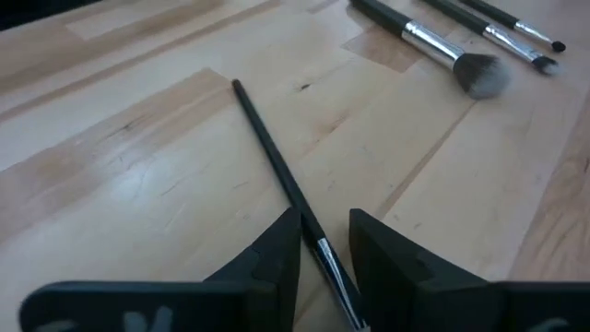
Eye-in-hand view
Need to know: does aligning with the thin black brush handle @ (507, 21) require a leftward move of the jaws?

No

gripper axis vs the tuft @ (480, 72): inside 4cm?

No

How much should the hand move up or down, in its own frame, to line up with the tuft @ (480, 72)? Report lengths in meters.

up by 0.047

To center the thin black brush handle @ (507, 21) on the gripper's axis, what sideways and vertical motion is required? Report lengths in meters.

right by 0.141 and up by 0.079

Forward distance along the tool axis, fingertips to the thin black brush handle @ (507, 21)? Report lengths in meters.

0.139

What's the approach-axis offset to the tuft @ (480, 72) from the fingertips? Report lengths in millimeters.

73

